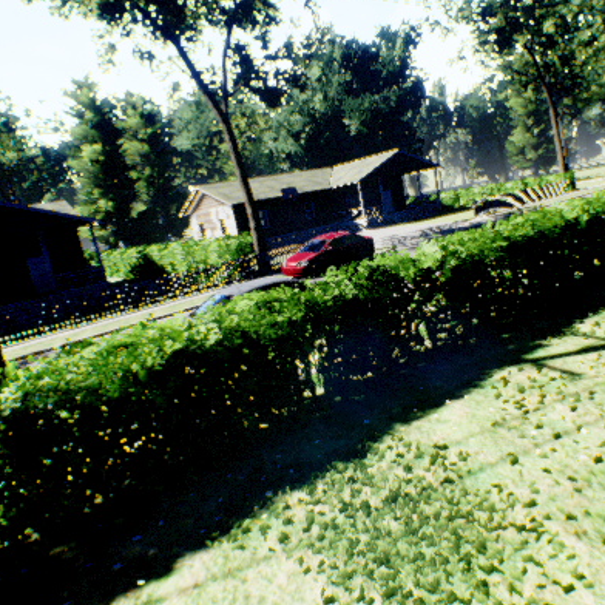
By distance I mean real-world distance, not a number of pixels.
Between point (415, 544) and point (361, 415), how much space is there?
9.99 feet

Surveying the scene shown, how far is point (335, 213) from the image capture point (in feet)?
158

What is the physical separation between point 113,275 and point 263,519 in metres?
46.3

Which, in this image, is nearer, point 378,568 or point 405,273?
point 378,568

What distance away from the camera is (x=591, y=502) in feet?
14.9

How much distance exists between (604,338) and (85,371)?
8100 mm

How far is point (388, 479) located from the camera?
5690 mm

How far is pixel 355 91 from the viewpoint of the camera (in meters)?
62.9

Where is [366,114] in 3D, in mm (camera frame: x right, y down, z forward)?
(7614, -21800, 55960)

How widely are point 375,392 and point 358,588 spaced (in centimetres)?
417

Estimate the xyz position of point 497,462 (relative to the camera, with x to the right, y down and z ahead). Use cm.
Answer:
(227, 184, 554)

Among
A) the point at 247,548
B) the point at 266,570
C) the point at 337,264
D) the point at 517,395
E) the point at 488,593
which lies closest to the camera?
the point at 488,593

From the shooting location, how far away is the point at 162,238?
261 ft

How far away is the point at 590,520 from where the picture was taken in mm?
4313

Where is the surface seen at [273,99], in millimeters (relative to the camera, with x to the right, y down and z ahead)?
(-1490, -11586, 28077)

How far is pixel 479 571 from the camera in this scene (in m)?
4.12

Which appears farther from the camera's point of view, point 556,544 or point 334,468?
point 334,468

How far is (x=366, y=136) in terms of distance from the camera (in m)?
59.9

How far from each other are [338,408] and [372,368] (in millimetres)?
846

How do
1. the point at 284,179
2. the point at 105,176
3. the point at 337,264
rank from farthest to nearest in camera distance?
1. the point at 105,176
2. the point at 284,179
3. the point at 337,264

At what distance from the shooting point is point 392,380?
865cm

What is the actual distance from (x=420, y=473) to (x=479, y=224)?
27.8 metres

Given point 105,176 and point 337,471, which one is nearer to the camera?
point 337,471
